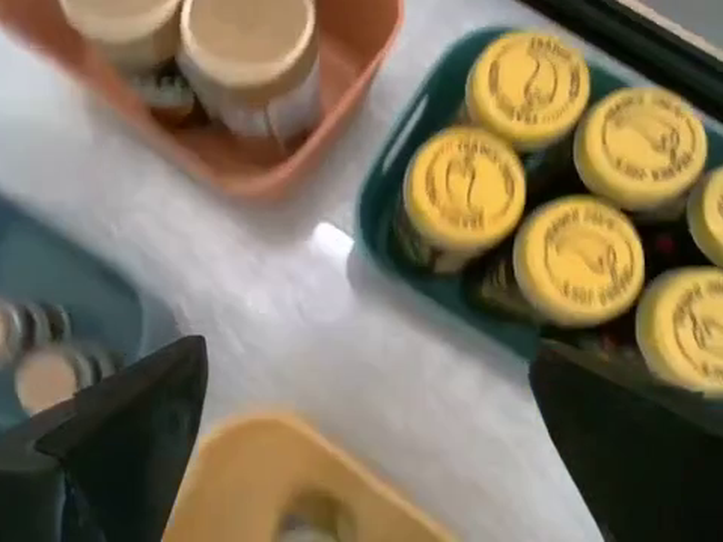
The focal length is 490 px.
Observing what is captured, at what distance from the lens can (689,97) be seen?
338 mm

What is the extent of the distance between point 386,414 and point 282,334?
0.080m

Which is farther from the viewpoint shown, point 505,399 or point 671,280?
point 505,399

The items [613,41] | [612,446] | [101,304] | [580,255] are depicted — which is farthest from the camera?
[613,41]

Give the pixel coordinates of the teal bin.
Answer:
(398, 226)

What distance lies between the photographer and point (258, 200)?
312 millimetres

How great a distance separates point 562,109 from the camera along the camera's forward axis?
0.214 metres

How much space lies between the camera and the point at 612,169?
0.688 ft

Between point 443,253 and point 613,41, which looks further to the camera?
point 613,41

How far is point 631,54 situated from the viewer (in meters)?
0.334

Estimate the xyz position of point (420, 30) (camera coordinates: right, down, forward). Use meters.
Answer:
(0.040, -0.165, 0.339)

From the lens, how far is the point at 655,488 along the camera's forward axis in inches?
2.95

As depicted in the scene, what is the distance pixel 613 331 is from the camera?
23.2 centimetres

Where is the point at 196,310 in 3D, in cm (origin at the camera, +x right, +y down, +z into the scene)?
(-10.6, 2.6, 30.6)

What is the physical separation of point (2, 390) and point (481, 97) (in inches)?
12.86

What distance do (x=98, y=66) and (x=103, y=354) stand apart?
0.200 m

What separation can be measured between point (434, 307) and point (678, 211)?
0.444 ft

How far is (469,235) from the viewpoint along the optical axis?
0.669ft
